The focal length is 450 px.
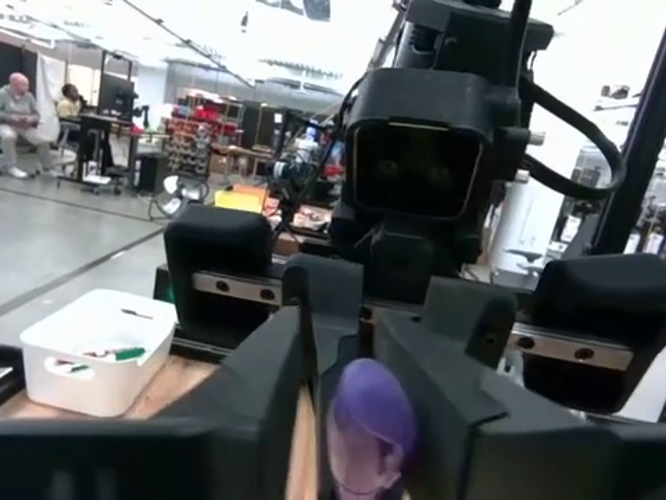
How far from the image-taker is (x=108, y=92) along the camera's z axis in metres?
5.559

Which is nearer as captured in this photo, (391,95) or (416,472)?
(416,472)

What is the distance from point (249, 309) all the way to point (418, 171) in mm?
90

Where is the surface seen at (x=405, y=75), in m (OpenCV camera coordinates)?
(0.027, -0.065, 0.169)

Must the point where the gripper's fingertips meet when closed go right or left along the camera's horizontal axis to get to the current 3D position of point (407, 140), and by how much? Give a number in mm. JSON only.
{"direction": "right", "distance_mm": 23}

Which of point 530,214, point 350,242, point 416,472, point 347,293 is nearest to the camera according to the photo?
point 416,472

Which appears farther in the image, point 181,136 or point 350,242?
point 181,136

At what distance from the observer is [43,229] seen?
4473 millimetres

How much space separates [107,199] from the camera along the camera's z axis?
5697mm

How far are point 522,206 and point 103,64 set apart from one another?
17.212ft

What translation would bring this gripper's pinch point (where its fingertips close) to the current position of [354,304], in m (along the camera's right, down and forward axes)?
(0.004, 0.000, 0.050)

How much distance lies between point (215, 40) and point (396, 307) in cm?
629.7

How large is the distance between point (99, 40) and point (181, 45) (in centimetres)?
105.6

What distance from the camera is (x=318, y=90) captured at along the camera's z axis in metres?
5.636

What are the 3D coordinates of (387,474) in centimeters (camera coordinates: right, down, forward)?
(1.0, 4.1, 8.1)

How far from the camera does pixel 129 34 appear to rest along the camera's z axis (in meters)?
5.610

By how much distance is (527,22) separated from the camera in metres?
0.193

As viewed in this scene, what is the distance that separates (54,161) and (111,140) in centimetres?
74.7

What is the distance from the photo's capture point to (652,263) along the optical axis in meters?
0.162

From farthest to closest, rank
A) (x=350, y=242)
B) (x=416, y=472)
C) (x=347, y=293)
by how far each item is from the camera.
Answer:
(x=350, y=242) → (x=347, y=293) → (x=416, y=472)

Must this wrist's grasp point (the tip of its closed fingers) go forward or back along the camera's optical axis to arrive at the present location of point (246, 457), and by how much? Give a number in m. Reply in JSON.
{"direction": "back", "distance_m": 0.065}

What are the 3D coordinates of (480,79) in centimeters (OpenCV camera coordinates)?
(5.5, -6.4, 17.2)

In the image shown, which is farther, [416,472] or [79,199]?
[79,199]

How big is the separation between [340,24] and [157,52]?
2374 mm

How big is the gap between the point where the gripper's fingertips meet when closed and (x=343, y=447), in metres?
0.032

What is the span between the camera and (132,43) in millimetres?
5639

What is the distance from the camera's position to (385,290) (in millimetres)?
183
